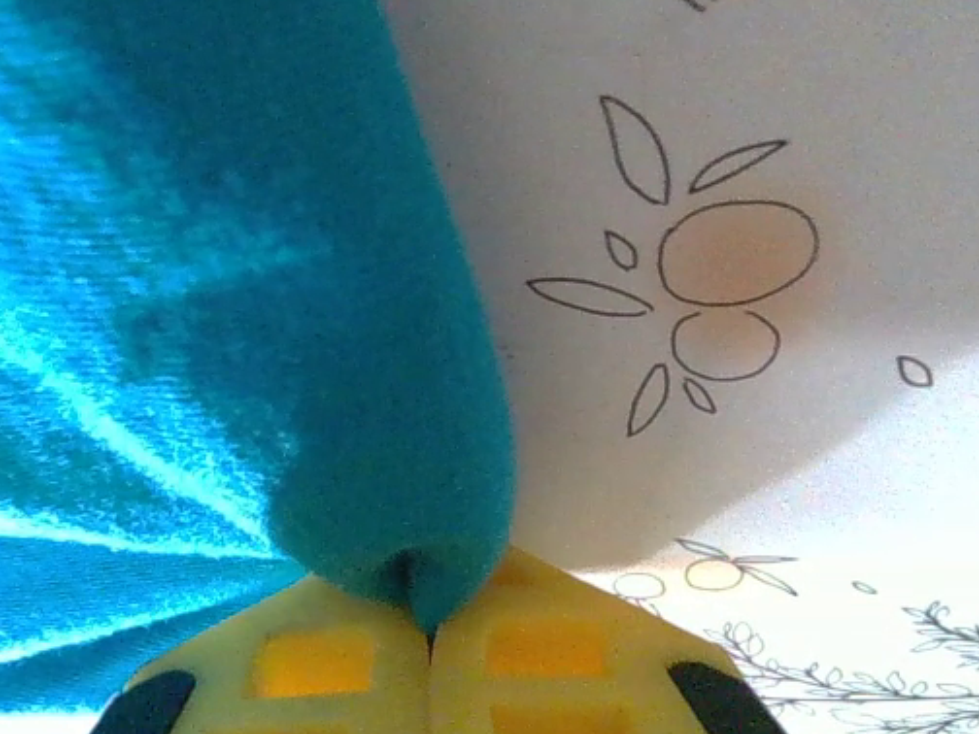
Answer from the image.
> In 3D, how far are the fingertips from the t-shirt at pixel <86, 216>?
6.0 cm.
